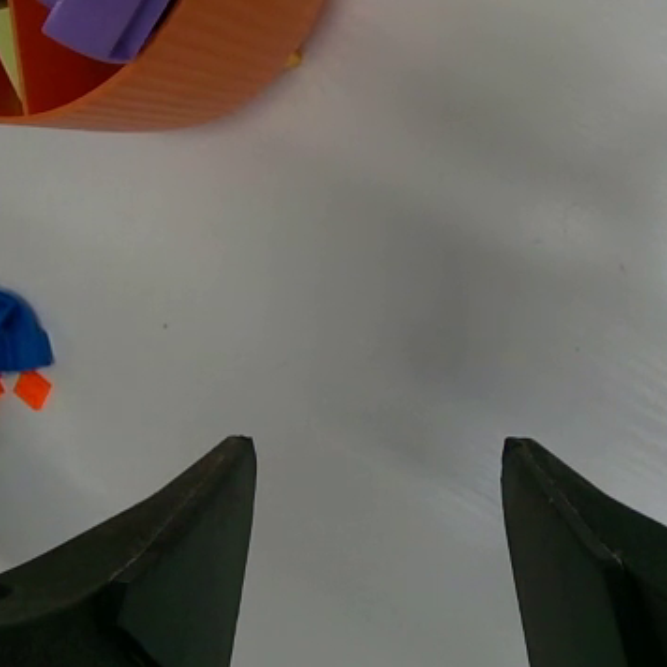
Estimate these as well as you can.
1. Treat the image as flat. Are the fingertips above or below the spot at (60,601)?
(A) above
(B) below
(A)
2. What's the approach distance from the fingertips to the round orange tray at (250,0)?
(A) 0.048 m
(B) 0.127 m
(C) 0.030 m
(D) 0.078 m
(B)
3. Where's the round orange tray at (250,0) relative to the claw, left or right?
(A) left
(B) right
(A)
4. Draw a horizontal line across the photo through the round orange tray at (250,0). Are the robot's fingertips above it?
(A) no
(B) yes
(A)
